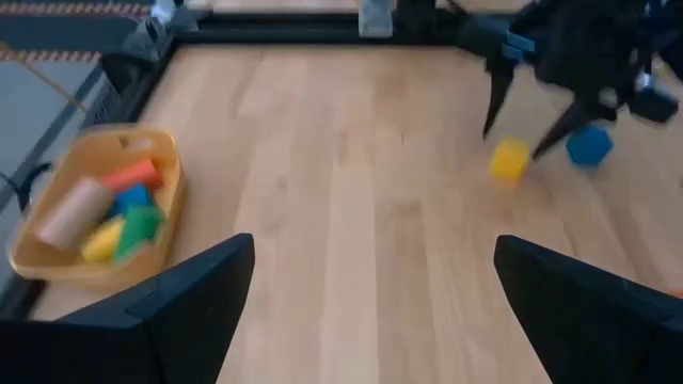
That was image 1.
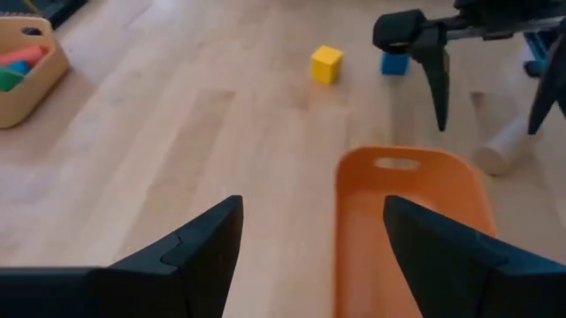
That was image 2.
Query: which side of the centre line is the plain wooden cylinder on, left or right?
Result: right
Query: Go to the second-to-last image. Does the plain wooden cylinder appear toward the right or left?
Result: left
